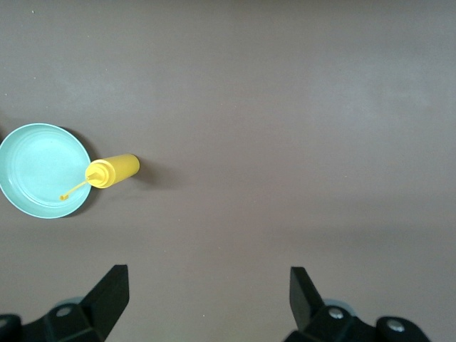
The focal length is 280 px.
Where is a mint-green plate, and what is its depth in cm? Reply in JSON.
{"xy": [45, 162], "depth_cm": 57.8}
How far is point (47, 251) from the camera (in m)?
0.613
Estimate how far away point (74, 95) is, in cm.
56.2
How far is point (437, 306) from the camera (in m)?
0.626
